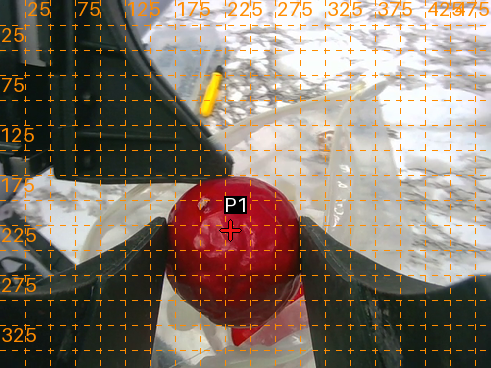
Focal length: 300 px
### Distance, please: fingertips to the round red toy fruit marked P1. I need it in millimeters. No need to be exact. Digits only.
26

